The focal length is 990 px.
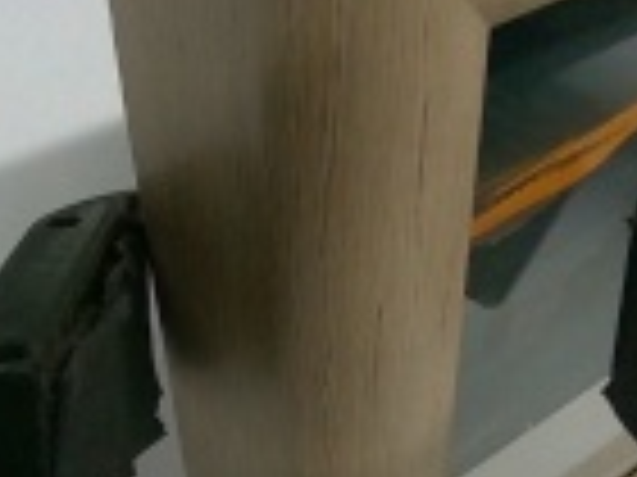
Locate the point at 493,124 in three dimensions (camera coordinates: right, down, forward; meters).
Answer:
(0.015, -0.010, 0.083)

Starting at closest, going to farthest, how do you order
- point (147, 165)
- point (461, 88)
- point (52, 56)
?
point (461, 88) < point (147, 165) < point (52, 56)

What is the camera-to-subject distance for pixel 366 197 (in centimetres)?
6.6

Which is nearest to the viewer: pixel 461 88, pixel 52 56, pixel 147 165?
pixel 461 88

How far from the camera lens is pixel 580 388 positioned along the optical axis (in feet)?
0.386

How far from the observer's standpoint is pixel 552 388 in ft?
0.368

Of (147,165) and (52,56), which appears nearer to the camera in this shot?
(147,165)

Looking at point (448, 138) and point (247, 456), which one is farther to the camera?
point (247, 456)

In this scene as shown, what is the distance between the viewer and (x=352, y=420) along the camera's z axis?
7.7cm

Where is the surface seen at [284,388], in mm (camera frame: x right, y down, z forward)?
(-3, 12, 78)

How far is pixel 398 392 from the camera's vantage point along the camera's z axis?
0.253 ft

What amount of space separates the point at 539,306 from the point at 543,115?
0.022 meters

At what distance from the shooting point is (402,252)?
69 millimetres

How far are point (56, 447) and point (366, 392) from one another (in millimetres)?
23

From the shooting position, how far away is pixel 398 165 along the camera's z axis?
6.6 cm

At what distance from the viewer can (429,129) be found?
0.065 metres

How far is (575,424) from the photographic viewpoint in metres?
0.123

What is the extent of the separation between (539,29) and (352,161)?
0.082 feet

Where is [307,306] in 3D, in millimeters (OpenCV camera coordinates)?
(-1, 5, 72)
